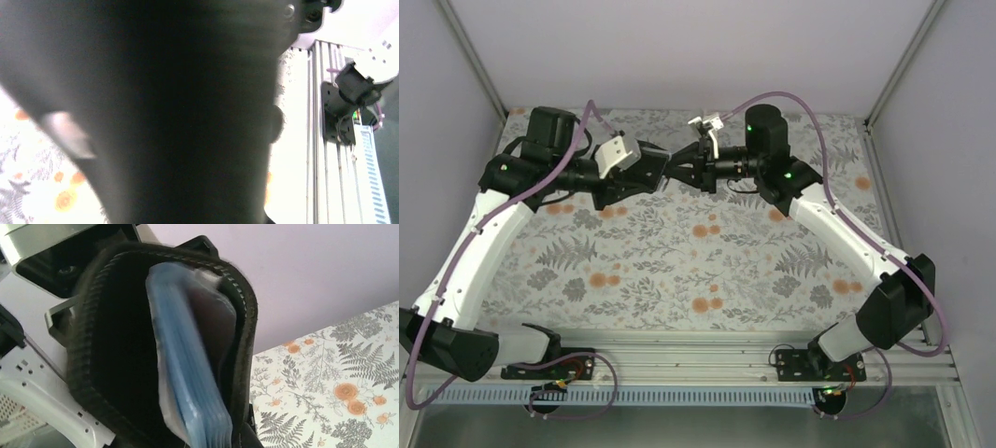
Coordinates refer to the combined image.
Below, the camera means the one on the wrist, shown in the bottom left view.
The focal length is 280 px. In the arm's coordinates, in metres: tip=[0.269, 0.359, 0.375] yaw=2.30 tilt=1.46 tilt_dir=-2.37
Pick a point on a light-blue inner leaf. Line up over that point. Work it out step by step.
Light-blue inner leaf: pixel (187, 374)
Going straight down, the gripper lands at: (216, 437)
Gap right in the picture ≈ 0.003 m
Gap up in the picture ≈ -0.001 m
Picture right, in the arm's axes = (cos(yaw), sin(yaw)) = (cos(2.30), sin(2.30)) = (-0.666, 0.746)
Picture up, in the arm's axes = (-sin(yaw), cos(yaw)) = (-0.746, -0.666)
Move = gap right × picture right + gap up × picture up = 0.003 × (-0.666, 0.746) + (-0.001) × (-0.746, -0.666) = (-0.001, 0.003) m
Goal = tip + move = (0.269, 0.359) + (-0.001, 0.003) = (0.268, 0.362) m
Length of the move = √((-0.001)² + 0.003²) = 0.003 m
Already lined up (within 0.02 m)? 0.003 < 0.02, so yes
